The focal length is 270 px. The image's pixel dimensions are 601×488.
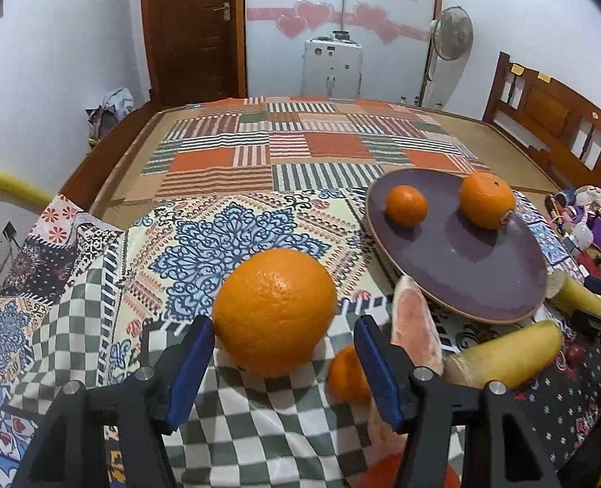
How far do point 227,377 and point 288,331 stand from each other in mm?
56

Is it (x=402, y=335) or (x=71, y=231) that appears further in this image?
(x=71, y=231)

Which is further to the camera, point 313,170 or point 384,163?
point 384,163

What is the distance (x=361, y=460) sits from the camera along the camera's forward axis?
10.7 centimetres

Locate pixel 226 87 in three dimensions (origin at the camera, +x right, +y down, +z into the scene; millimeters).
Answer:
(-677, -1489, 2180)

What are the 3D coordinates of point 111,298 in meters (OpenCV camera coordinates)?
(-0.160, 0.045, 0.185)

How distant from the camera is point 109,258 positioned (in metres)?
0.198

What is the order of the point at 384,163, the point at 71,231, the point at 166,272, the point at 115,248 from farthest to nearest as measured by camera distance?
1. the point at 384,163
2. the point at 71,231
3. the point at 115,248
4. the point at 166,272

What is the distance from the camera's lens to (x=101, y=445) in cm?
4.5

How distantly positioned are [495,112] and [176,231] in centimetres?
186.9

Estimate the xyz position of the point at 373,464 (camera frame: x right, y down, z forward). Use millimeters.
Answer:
(41, 117, 105)

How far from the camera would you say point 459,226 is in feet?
0.764

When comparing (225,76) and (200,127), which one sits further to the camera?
(225,76)

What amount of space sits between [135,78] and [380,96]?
218.1cm

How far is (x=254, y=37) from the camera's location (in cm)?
148.4

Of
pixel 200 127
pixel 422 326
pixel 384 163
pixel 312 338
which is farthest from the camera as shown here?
pixel 200 127

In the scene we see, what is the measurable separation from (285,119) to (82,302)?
89.4 cm

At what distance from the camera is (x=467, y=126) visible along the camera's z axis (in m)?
1.149

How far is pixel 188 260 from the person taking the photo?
0.662 ft

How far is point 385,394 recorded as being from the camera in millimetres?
74

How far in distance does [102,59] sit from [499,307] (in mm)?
2319

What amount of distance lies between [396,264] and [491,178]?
0.153 metres

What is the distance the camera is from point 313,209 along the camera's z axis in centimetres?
25.4
